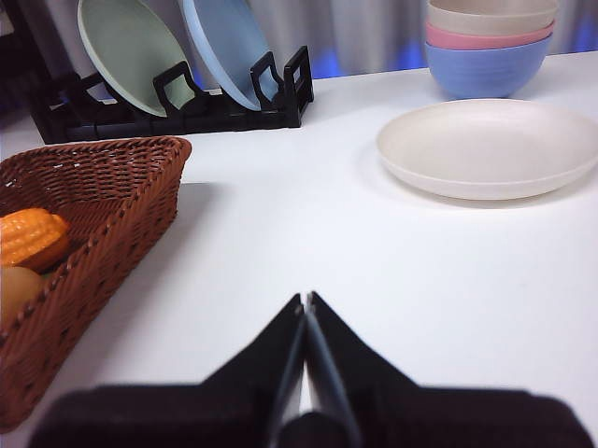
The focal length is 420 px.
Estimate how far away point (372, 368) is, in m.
0.09
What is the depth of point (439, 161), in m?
0.42
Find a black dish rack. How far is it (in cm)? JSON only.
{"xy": [67, 114], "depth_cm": 65.7}
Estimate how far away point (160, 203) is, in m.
0.35
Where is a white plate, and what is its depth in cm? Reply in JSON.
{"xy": [470, 148], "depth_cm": 43.0}
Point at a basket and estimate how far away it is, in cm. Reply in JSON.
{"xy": [113, 189], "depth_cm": 42.3}
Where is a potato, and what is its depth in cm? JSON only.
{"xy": [21, 285], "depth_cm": 24.3}
